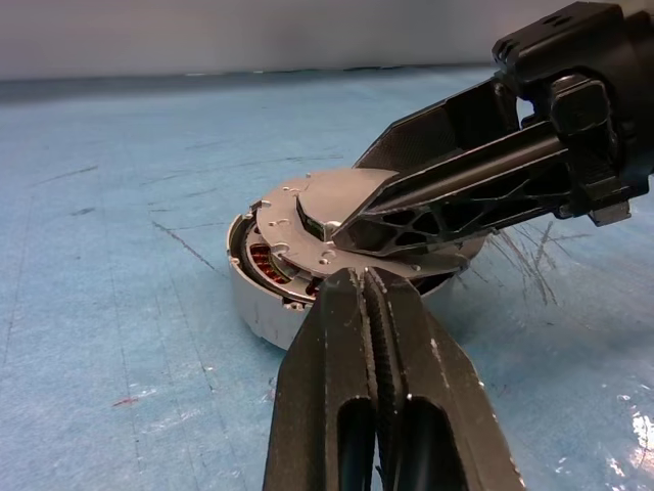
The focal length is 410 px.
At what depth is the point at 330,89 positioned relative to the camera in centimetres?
52.2

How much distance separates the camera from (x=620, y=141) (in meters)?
0.10

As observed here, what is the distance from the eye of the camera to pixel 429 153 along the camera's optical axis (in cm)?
17.7

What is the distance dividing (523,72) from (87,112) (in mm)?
433

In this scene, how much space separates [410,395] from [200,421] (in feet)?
0.32

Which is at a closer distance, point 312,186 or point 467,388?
point 467,388

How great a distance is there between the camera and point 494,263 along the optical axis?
0.21 metres

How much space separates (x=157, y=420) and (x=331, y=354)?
0.10 meters

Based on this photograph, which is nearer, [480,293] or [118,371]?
[118,371]

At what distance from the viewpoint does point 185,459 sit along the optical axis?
121mm

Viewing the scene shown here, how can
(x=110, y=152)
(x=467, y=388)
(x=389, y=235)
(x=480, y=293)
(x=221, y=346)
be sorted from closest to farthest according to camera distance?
(x=467, y=388)
(x=389, y=235)
(x=221, y=346)
(x=480, y=293)
(x=110, y=152)

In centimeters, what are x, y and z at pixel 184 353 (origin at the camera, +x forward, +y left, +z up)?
(15.6, 5.6, -4.2)

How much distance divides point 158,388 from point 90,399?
23 mm

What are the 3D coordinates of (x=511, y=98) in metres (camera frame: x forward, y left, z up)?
(0.152, -0.070, 0.055)

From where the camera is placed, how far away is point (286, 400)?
6.2 centimetres

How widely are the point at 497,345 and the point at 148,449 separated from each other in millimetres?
134

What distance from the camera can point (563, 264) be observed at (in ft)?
0.70

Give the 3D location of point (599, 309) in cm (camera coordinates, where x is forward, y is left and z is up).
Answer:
(18.6, -12.7, -3.0)

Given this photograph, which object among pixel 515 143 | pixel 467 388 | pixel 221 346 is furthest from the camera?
pixel 221 346

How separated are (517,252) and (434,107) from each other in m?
0.10

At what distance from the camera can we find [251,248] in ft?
0.51

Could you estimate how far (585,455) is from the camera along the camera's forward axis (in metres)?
0.13
